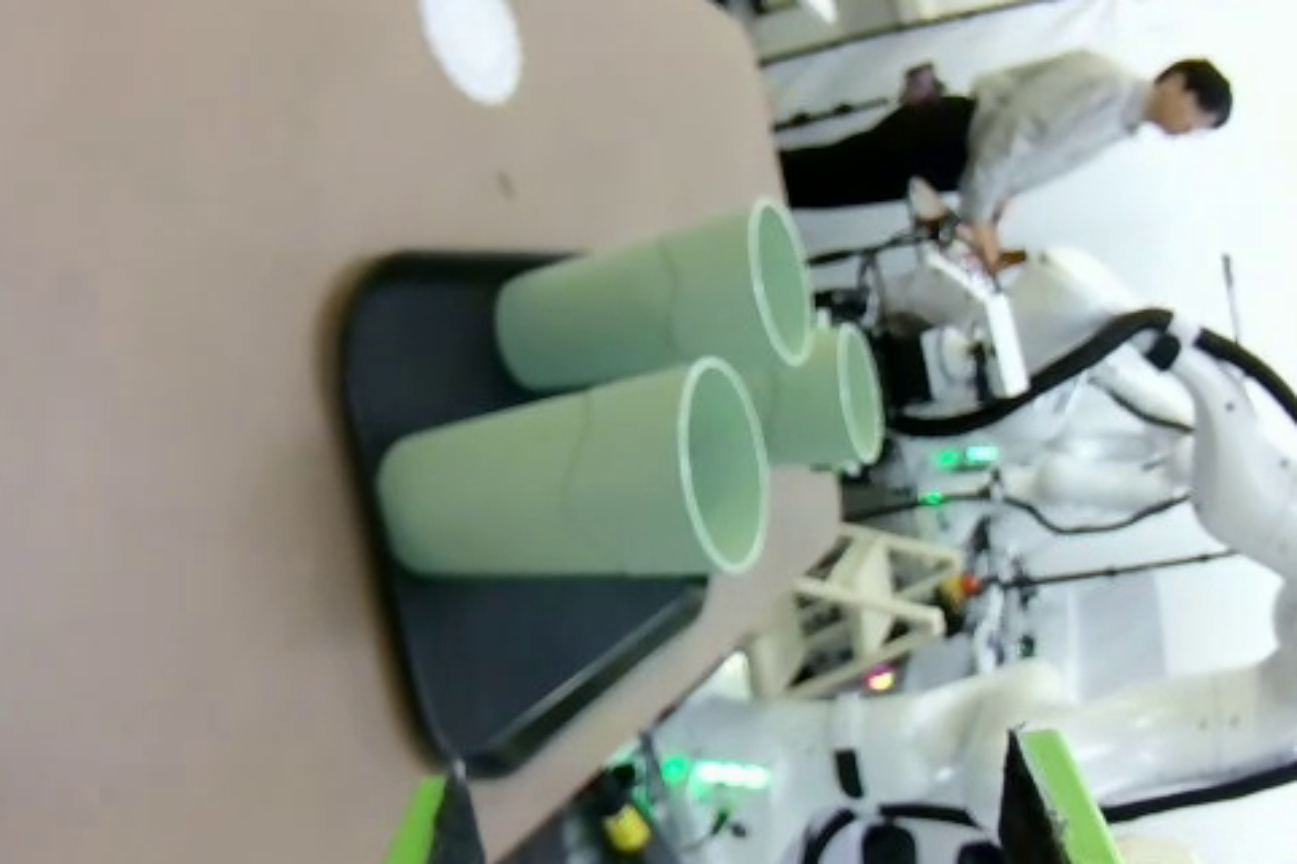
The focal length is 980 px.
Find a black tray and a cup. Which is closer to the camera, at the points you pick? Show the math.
Black tray: at (507, 655), depth ≈ 50.5 cm
Cup: at (633, 477), depth ≈ 36.4 cm
Compare the depths: 36.4 < 50.5
Answer: cup
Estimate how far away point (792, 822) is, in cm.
95.6
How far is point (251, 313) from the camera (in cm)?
38.2
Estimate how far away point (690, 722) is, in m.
1.01
